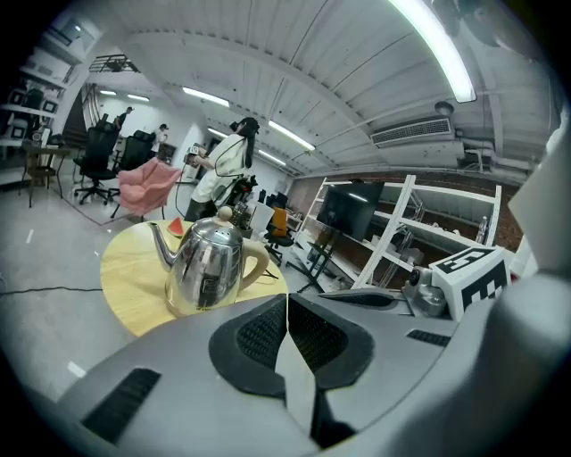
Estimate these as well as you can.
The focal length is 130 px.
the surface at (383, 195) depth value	188cm.
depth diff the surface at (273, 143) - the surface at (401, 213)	325cm.
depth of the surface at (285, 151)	474cm.
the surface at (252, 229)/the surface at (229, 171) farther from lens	The surface at (229, 171).
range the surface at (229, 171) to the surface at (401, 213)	177cm.
